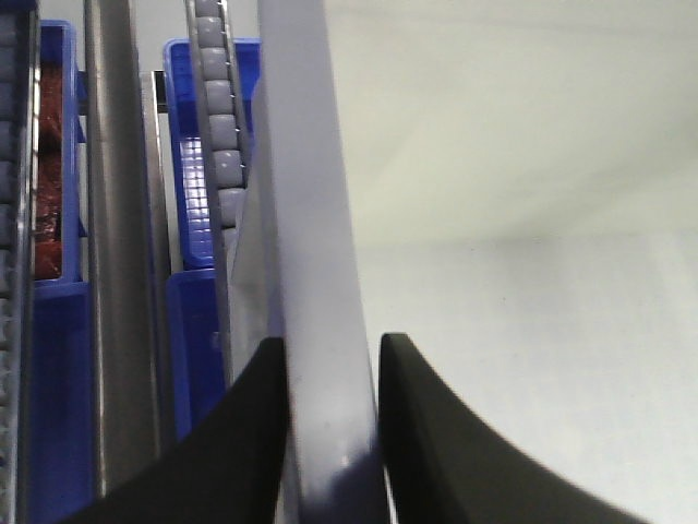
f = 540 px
(1) Tell me the distance between the camera and the point at 103,421. Answer in centimetres. Just the number.
Solution: 32.5
(2) distance camera the point at 393,157
Answer in centimetres. Just the number.
Solution: 25.9
(3) What distance separates the point at 393,157 from the point at 480,147 in centimetres? Just the number.
Solution: 4.3
(4) How far is the point at 25,21 from where the picture was taken in centimetres? Just the number.
Solution: 47.8
(5) Which of the two, the point at 673,381 or the point at 236,245, is further from the camera?
Solution: point at 673,381
(6) Tell me the distance from the viewpoint to the point at 480,147. Answer in centimetres. Just the number.
Solution: 26.3
